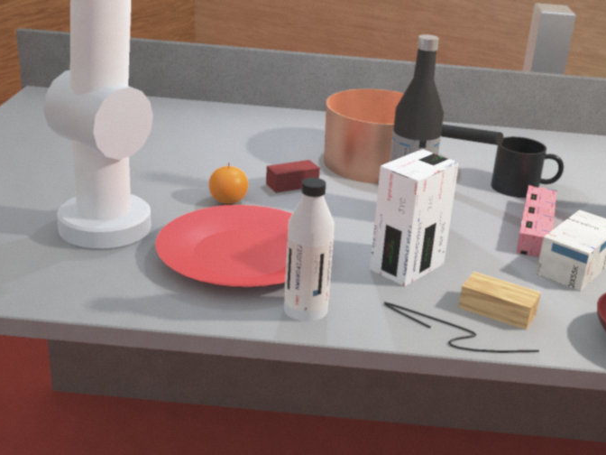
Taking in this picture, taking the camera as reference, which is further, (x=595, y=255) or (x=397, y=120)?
(x=397, y=120)

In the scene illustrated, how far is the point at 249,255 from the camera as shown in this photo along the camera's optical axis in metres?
1.228

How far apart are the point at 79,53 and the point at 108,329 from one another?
37.4 cm

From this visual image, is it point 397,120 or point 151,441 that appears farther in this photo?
point 151,441

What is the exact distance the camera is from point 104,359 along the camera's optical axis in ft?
7.200

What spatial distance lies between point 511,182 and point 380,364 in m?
0.565

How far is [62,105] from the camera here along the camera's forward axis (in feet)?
3.834

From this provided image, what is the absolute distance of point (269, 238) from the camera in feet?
4.197

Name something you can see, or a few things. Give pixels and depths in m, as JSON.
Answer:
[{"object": "bottle", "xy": [309, 255], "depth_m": 1.043}, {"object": "box", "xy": [413, 216], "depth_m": 1.129}, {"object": "pot", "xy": [370, 141], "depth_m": 1.462}, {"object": "plate", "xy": [228, 245], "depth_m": 1.254}]

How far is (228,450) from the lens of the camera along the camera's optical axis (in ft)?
6.823

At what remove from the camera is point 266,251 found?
1243mm

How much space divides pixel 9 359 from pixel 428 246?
158.2 centimetres

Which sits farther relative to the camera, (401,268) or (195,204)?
(195,204)

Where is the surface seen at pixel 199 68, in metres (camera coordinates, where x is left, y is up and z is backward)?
(0.224, 0.345, -1.820)

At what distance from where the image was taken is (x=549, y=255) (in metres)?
1.208

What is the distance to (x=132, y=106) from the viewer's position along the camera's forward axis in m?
1.171

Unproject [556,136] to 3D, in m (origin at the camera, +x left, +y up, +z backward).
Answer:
(-0.547, 0.195, -1.779)

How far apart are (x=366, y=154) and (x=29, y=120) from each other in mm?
694
